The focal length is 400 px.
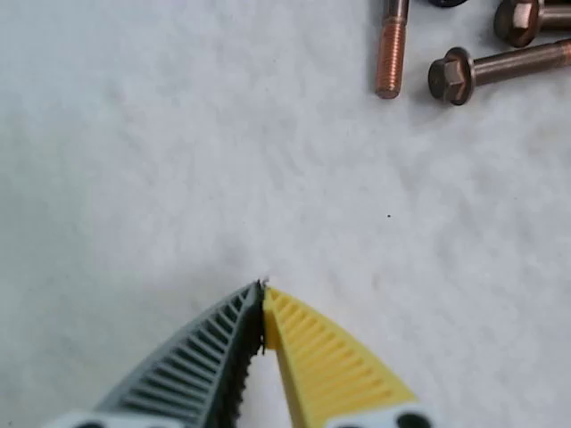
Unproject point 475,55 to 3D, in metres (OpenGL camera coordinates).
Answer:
(0.077, 0.065, -0.165)

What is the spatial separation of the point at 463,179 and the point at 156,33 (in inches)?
5.61

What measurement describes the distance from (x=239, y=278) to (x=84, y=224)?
65 mm

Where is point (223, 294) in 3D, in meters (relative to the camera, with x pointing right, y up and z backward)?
(-0.023, -0.029, -0.148)

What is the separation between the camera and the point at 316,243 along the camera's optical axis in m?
0.150

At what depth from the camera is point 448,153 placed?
0.155 m

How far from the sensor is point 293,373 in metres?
0.092

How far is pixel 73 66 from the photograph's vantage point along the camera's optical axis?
0.576ft

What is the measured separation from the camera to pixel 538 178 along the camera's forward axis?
151 millimetres

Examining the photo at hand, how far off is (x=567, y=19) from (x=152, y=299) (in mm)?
190

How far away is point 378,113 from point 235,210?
0.227 feet

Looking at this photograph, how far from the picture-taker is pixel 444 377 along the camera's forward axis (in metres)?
0.137

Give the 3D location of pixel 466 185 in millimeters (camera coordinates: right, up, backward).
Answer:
(67, 11, -152)

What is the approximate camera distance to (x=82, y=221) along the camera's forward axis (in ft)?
0.518

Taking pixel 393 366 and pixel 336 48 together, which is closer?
pixel 393 366

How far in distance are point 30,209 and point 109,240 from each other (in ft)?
0.118

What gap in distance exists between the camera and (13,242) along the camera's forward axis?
158mm

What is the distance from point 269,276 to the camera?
148 mm

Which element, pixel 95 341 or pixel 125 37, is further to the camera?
pixel 125 37

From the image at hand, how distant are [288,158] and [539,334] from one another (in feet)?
0.356
